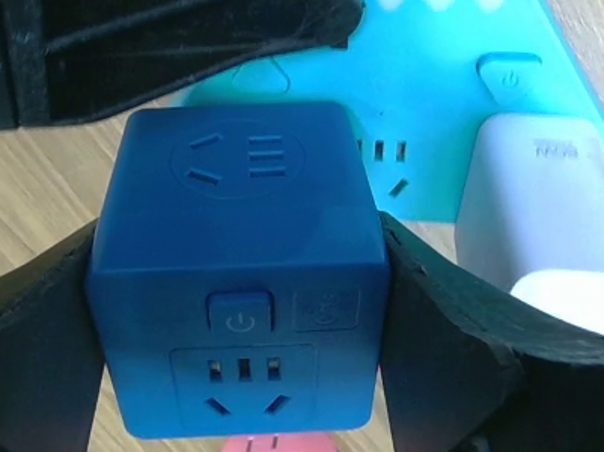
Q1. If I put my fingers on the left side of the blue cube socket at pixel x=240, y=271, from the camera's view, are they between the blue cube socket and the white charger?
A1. no

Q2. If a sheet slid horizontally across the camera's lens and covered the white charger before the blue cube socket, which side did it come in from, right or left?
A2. right

